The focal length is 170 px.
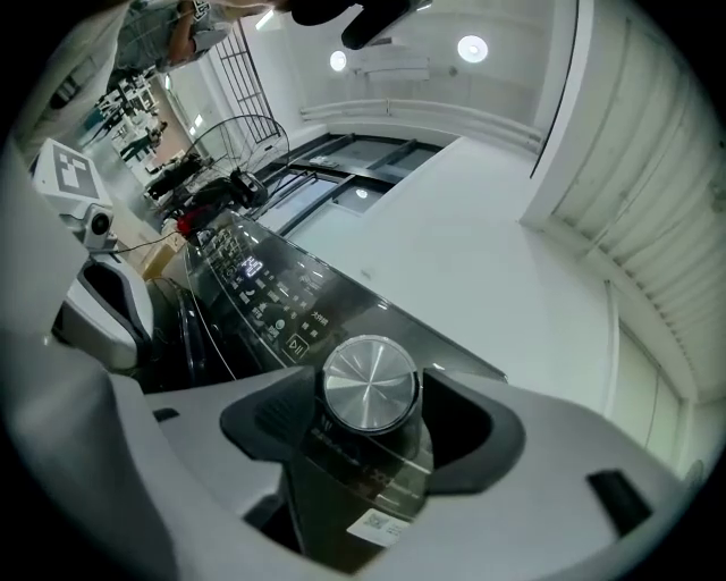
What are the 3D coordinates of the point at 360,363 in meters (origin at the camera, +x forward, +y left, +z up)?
(0.108, 0.005, -0.051)

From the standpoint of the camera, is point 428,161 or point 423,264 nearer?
point 423,264

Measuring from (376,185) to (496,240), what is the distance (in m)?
1.756

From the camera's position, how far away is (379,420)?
3.43 inches

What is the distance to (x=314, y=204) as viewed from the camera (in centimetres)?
204.2

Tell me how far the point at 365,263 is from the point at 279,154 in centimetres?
441.6

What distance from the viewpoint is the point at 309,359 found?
0.126 m

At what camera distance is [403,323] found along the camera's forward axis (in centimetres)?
13.6

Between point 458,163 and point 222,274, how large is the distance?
2.610m

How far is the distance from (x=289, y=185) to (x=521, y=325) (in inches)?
134.42

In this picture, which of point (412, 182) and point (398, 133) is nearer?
point (412, 182)

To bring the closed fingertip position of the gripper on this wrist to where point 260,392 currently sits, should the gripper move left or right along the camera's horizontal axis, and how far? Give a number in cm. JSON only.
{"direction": "left", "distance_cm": 3.8}

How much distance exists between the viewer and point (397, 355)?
0.106 meters

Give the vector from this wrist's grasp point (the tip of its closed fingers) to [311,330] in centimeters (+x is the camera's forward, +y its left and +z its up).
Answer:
(2.7, 3.9, 1.8)

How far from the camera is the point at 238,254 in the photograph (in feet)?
0.618

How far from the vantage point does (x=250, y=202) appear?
799 millimetres

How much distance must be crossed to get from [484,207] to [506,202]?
327 mm

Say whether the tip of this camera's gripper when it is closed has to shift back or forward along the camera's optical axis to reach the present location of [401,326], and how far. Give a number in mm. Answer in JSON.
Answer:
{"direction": "forward", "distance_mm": 28}

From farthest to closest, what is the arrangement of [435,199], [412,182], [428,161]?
[428,161] → [412,182] → [435,199]

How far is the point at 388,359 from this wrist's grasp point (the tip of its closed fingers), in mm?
22

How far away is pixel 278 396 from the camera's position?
6.4 cm

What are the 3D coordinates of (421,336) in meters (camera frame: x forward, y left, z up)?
(0.130, -0.043, -0.039)

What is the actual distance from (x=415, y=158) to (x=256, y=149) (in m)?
3.765

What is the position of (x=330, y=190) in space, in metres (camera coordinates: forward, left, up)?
(2.171, 0.511, 1.352)

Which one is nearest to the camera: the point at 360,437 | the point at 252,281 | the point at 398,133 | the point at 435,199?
the point at 360,437

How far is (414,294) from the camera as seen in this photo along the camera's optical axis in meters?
1.005

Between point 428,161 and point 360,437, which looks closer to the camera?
point 360,437
